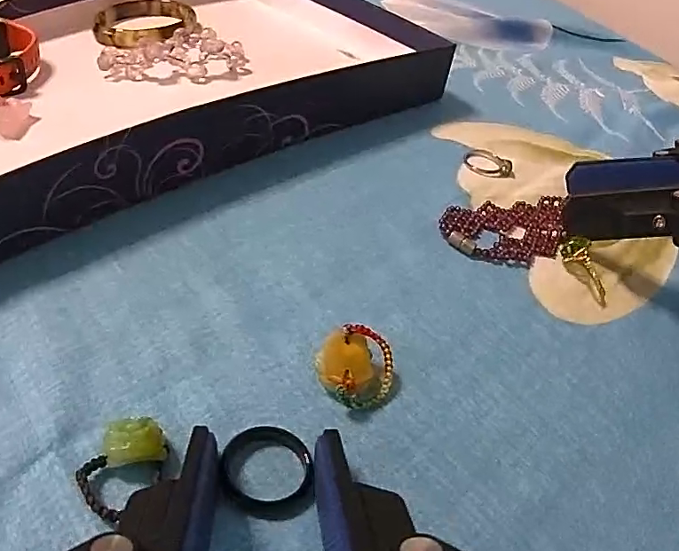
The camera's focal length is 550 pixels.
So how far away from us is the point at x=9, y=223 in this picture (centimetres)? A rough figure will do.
14cm
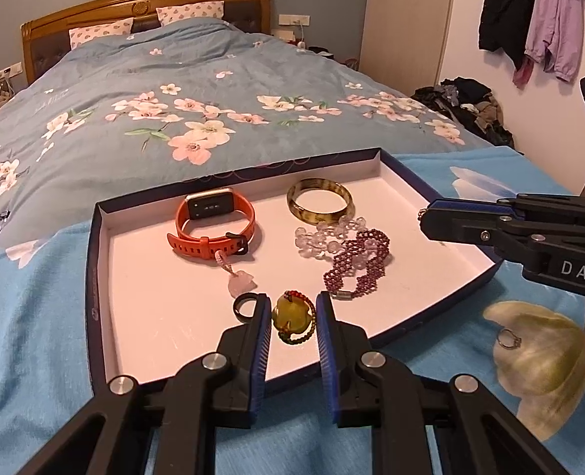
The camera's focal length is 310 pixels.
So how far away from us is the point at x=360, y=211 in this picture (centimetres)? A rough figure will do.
29cm
